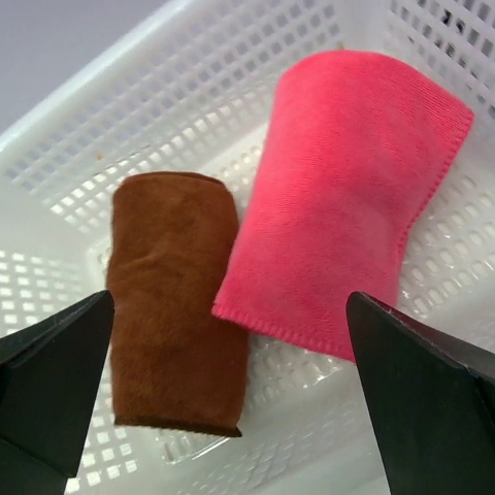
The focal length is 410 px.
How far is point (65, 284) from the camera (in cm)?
30.6
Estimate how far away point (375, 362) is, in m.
0.121
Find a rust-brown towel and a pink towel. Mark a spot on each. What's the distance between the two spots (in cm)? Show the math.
Rust-brown towel: at (173, 298), depth ≈ 22.3 cm
Pink towel: at (338, 206), depth ≈ 20.3 cm
Gap across the image ≈ 9.8 cm
Depth gap = 22.3 - 20.3 = 2.0 cm
Straight-line distance = sqrt(gap across the image^2 + depth gap^2) = sqrt(9.8^2 + 2.0^2) = 10.0 cm
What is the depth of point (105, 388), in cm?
27.7
